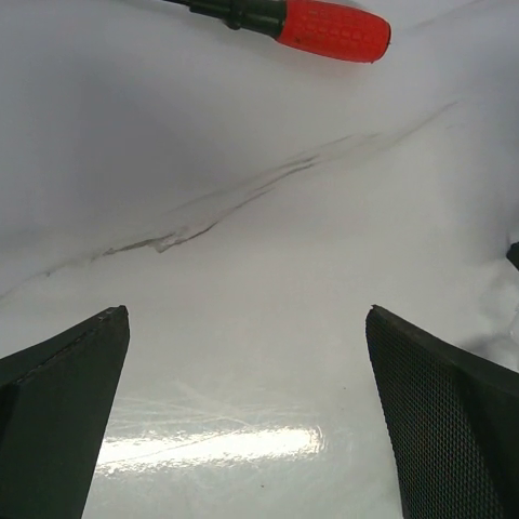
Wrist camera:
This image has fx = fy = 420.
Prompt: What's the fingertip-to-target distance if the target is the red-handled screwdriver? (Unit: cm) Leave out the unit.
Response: 14.0

